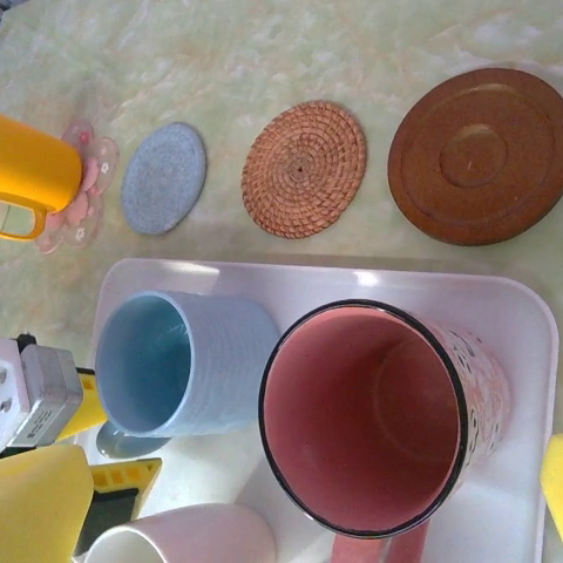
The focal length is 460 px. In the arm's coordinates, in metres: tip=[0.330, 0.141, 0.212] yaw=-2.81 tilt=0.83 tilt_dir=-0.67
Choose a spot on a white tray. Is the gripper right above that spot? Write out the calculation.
White tray: at (493, 521)
Going straight down, the gripper lands at: (494, 413)
Offset right in the picture ≈ -0.007 m
Offset up in the picture ≈ -0.056 m
Picture right, in the arm's axes = (cos(yaw), sin(yaw)) = (cos(-2.81), sin(-2.81)) = (-0.946, -0.326)
Picture up, in the arm's axes = (-sin(yaw), cos(yaw)) = (0.326, -0.946)
Move = offset right × picture right + offset up × picture up = -0.007 × (-0.946, -0.326) + (-0.056) × (0.326, -0.946) = (-0.012, 0.055) m
Target = tip + move = (0.330, 0.141) + (-0.012, 0.055) = (0.318, 0.196) m
Distance to move = √((-0.012)² + 0.055²) = 0.056 m
Lined up (within 0.02 m)? 0.056 ≥ 0.02, so no
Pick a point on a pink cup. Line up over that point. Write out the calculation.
Pink cup: at (382, 401)
Going straight down, the gripper lands at: (494, 413)
Offset right in the picture ≈ -0.062 m
Offset up in the picture ≈ 0.009 m
Picture right, in the arm's axes = (cos(yaw), sin(yaw)) = (cos(-2.81), sin(-2.81)) = (-0.946, -0.326)
Picture up, in the arm's axes = (-sin(yaw), cos(yaw)) = (0.326, -0.946)
Move = offset right × picture right + offset up × picture up = -0.062 × (-0.946, -0.326) + 0.009 × (0.326, -0.946) = (0.062, 0.012) m
Target = tip + move = (0.330, 0.141) + (0.062, 0.012) = (0.392, 0.153) m
Distance to move = √(0.062² + 0.012²) = 0.063 m
Lined up already (within 0.02 m)? 0.063 ≥ 0.02, so no
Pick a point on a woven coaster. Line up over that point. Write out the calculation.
Woven coaster: at (305, 167)
Going straight down, the gripper lands at: (494, 413)
Offset right in the picture ≈ -0.112 m
Offset up in the picture ≈ 0.179 m
Picture right, in the arm's axes = (cos(yaw), sin(yaw)) = (cos(-2.81), sin(-2.81)) = (-0.946, -0.326)
Picture up, in the arm's axes = (-sin(yaw), cos(yaw)) = (0.326, -0.946)
Move = offset right × picture right + offset up × picture up = -0.112 × (-0.946, -0.326) + 0.179 × (0.326, -0.946) = (0.164, -0.133) m
Target = tip + move = (0.330, 0.141) + (0.164, -0.133) = (0.494, 0.008) m
Distance to move = √(0.164² + (-0.133)²) = 0.211 m
Lined up already (within 0.02 m)? 0.211 ≥ 0.02, so no
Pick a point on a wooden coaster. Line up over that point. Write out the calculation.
Wooden coaster: at (485, 149)
Going straight down, the gripper lands at: (494, 413)
Offset right in the picture ≈ 0.014 m
Offset up in the picture ≈ 0.155 m
Picture right, in the arm's axes = (cos(yaw), sin(yaw)) = (cos(-2.81), sin(-2.81)) = (-0.946, -0.326)
Picture up, in the arm's axes = (-sin(yaw), cos(yaw)) = (0.326, -0.946)
Move = offset right × picture right + offset up × picture up = 0.014 × (-0.946, -0.326) + 0.155 × (0.326, -0.946) = (0.037, -0.151) m
Target = tip + move = (0.330, 0.141) + (0.037, -0.151) = (0.367, -0.010) m
Distance to move = √(0.037² + (-0.151)²) = 0.155 m
Lined up already (within 0.02 m)? 0.155 ≥ 0.02, so no
